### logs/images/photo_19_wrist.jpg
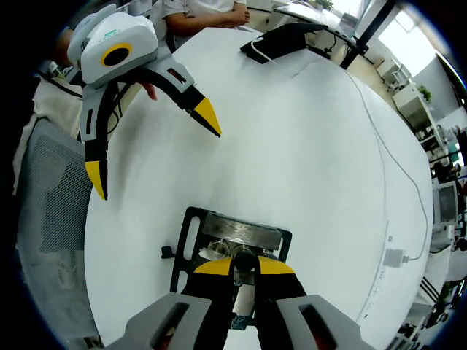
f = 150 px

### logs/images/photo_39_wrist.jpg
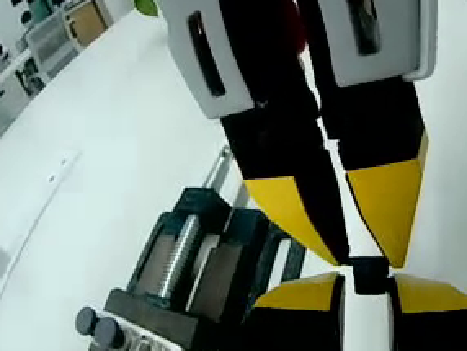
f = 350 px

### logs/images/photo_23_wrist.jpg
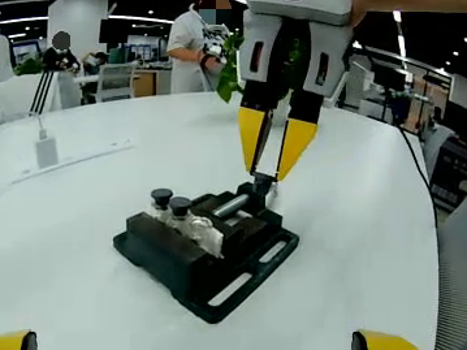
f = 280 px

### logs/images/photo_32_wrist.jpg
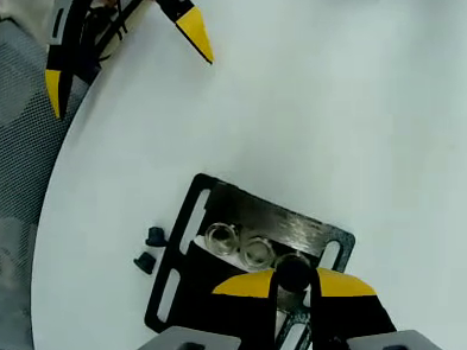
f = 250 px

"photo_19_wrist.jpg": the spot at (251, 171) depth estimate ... 202 millimetres
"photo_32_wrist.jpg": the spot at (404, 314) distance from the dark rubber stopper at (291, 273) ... 141 millimetres
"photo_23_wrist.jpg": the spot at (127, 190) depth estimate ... 356 millimetres
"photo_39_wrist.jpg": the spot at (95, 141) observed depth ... 493 millimetres
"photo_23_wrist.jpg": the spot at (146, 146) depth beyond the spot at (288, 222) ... 206 millimetres
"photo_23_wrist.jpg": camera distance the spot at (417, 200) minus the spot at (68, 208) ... 191 millimetres
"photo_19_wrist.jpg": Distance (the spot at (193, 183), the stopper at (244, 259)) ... 117 millimetres
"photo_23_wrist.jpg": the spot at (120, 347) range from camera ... 147 millimetres
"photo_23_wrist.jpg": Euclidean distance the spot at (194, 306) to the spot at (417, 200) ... 518 millimetres
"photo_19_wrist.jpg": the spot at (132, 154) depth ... 187 millimetres
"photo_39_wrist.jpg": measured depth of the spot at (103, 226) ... 342 millimetres
